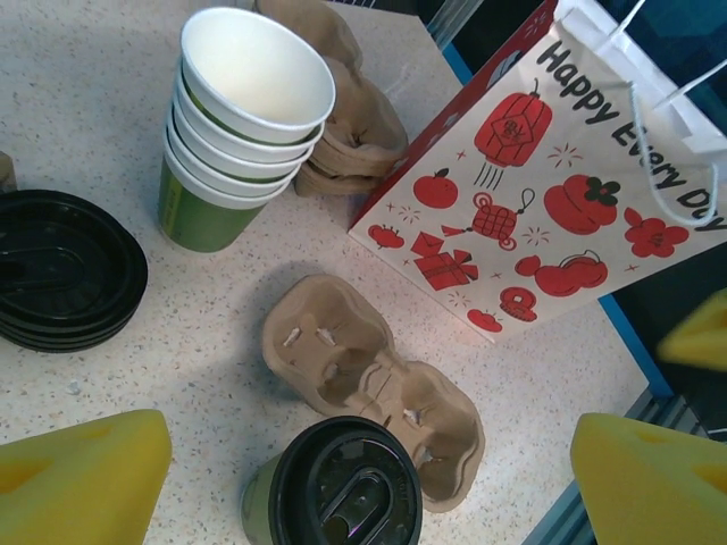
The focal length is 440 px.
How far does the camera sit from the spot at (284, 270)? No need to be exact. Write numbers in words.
forty centimetres
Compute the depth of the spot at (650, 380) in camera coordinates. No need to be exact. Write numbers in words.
sixty-five centimetres
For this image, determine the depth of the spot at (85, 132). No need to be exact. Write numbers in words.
thirty-six centimetres
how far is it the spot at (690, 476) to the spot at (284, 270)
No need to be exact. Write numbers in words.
thirty-six centimetres
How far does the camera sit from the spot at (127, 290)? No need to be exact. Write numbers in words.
twenty-eight centimetres
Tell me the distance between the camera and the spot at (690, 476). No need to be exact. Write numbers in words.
six centimetres
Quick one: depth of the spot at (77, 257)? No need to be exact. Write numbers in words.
twenty-eight centimetres
